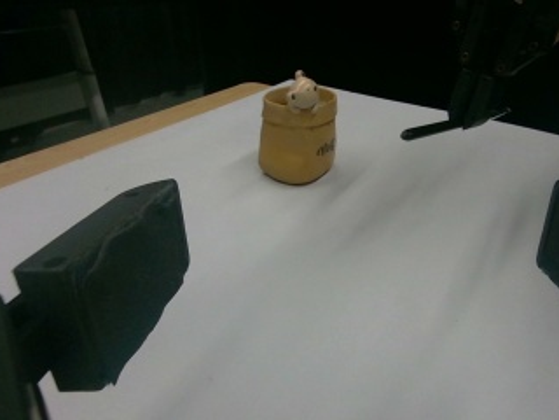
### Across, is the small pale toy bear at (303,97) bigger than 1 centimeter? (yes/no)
yes

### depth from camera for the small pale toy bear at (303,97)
33.1 centimeters

